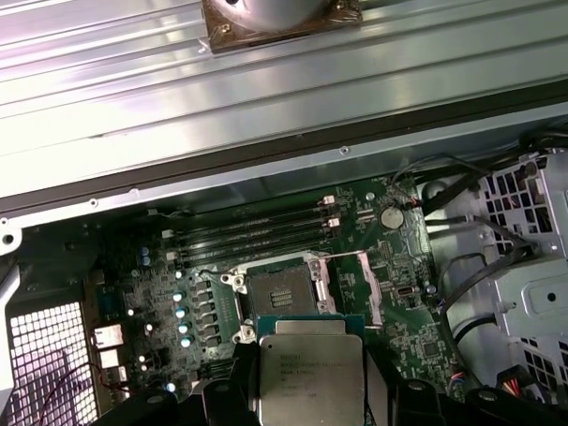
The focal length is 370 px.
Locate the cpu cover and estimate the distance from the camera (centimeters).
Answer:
[351,286], 33.7 centimeters

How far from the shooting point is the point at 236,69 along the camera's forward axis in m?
0.384

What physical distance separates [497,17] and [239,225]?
342mm

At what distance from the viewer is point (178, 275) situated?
0.336 meters

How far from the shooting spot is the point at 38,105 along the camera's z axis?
1.272ft

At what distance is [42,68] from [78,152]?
0.329 feet

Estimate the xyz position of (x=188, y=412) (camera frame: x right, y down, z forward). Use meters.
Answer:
(-0.026, 0.055, 0.102)

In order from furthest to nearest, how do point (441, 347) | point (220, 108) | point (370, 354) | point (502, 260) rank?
point (220, 108), point (441, 347), point (502, 260), point (370, 354)

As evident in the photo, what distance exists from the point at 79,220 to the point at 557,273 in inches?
13.33

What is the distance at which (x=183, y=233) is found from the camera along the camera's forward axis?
342 millimetres

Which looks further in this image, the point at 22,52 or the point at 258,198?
the point at 22,52

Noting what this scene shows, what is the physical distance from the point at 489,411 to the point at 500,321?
0.193 meters

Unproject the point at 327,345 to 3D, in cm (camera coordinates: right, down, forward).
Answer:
(1.7, 5.3, 14.8)

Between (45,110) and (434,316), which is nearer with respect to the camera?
(434,316)

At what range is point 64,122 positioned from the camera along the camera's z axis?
385 millimetres

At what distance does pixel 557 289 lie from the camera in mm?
251

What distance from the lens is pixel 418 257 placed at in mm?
337

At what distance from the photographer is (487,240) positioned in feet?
1.135
